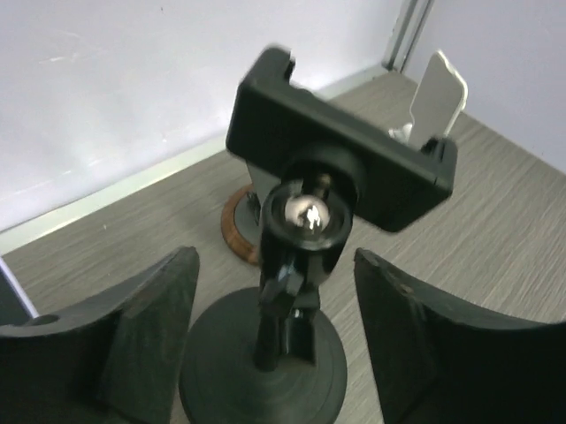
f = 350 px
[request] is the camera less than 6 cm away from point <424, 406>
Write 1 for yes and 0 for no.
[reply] 0
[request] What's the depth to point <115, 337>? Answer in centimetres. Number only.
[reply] 7.6
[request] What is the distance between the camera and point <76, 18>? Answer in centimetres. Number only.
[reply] 23.3
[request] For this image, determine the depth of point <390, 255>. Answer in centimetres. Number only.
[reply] 30.3
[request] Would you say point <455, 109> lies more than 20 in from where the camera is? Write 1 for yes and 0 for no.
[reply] 0
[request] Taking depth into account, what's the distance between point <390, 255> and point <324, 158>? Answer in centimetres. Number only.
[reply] 22.6
